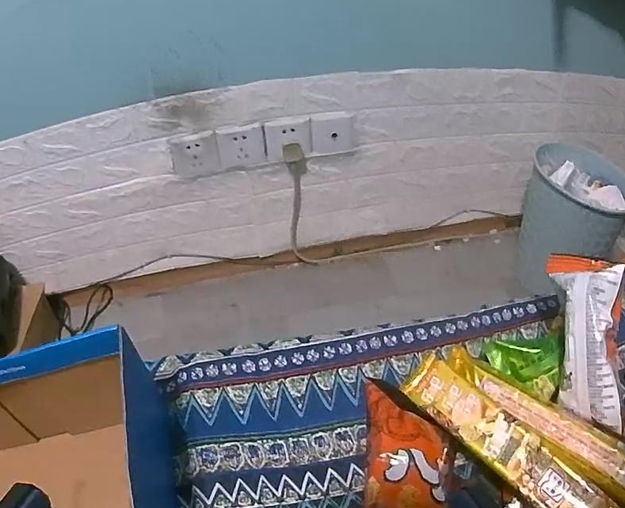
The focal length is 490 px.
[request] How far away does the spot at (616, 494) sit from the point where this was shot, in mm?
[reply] 275 mm
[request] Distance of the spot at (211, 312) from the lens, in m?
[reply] 0.962 m
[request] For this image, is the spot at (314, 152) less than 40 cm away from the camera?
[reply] no
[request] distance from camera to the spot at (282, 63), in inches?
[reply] 30.8 in
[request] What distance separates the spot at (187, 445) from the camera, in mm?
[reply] 340 mm
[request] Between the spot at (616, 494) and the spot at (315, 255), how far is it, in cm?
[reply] 82.7 cm
